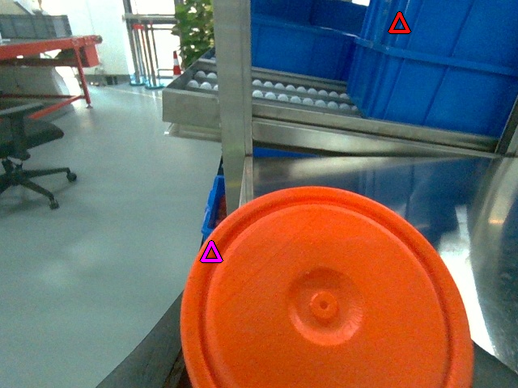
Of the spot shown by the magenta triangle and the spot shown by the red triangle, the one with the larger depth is the spot shown by the red triangle.
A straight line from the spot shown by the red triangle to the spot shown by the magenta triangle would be 78.7 cm long.
